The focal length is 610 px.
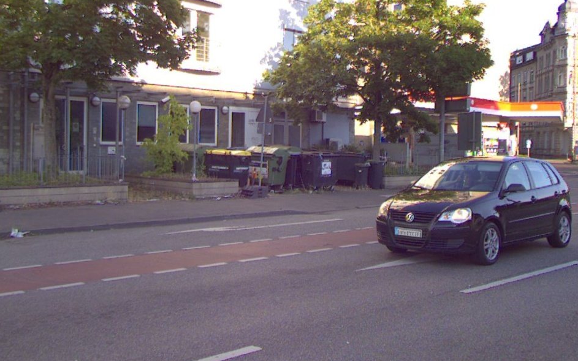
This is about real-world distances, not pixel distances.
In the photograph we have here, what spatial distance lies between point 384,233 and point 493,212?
152 centimetres

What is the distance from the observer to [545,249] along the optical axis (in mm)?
9673

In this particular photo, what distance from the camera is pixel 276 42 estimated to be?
1099 inches

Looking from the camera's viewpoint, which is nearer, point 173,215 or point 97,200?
point 173,215

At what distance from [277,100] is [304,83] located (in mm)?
1223

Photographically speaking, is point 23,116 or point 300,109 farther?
point 300,109

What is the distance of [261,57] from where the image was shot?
27229 mm

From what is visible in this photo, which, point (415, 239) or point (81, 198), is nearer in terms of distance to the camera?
point (415, 239)

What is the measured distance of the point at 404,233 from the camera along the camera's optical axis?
879cm

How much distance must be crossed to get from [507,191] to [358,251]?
7.50 ft

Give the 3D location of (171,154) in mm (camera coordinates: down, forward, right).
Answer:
(-801, 19355, -3800)

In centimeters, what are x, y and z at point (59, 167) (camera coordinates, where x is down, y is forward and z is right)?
(-37, 1775, -685)

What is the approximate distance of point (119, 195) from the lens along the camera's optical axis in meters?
15.8

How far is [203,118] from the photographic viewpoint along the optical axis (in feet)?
82.8

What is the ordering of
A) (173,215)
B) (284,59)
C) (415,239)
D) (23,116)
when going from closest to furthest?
1. (415,239)
2. (173,215)
3. (23,116)
4. (284,59)

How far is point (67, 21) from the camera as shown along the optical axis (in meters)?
13.3

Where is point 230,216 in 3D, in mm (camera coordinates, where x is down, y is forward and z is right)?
(818, 14597, -1412)

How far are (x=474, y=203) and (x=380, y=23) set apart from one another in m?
14.7

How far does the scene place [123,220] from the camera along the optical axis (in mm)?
12661

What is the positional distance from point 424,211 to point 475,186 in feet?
3.55

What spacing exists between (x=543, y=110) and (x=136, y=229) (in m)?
36.3

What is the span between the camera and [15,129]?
19.3m

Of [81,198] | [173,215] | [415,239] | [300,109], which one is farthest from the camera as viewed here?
[300,109]
